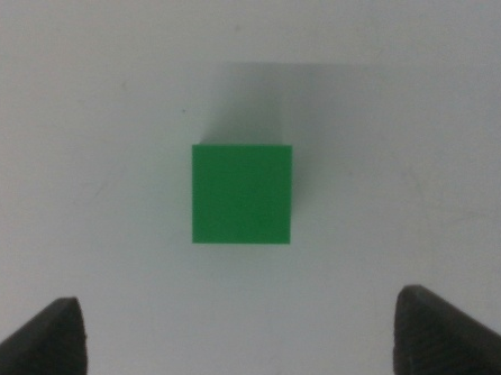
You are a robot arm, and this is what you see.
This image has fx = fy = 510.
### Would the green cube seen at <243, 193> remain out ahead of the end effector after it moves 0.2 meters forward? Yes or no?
no

